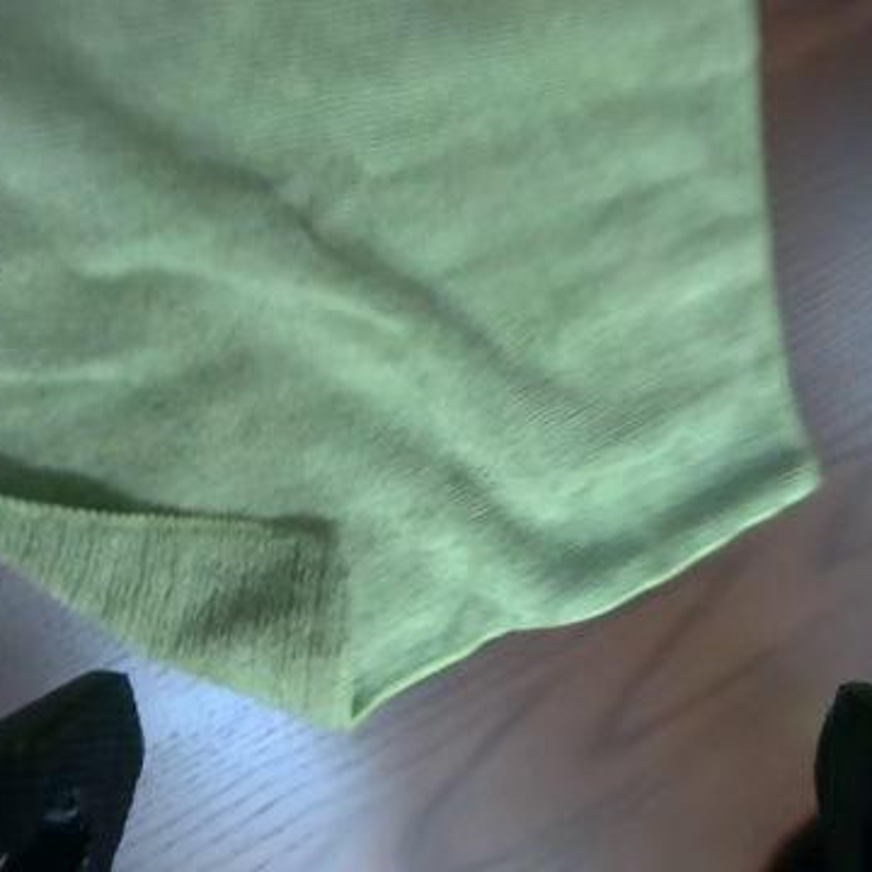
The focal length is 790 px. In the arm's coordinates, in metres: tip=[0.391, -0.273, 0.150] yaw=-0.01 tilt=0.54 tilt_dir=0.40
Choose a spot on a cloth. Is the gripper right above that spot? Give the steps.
Cloth: pixel (255, 287)
Spot straight below the gripper: (211, 435)
Gap right in the picture ≈ 0.015 m
Gap up in the picture ≈ 0.042 m
Picture right, in the arm's axes = (cos(yaw), sin(yaw)) = (cos(-0.01), sin(-0.01)) = (1.000, -0.010)
Picture up, in the arm's axes = (-sin(yaw), cos(yaw)) = (0.010, 1.000)
Move = gap right × picture right + gap up × picture up = 0.015 × (1.000, -0.010) + 0.042 × (0.010, 1.000) = (0.015, 0.042) m
Goal = tip + move = (0.391, -0.273) + (0.015, 0.042) = (0.406, -0.231) m
Length of the move = √(0.015² + 0.042²) = 0.045 m
Lined up (within 0.02 m)? 0.045 ≥ 0.02, so no
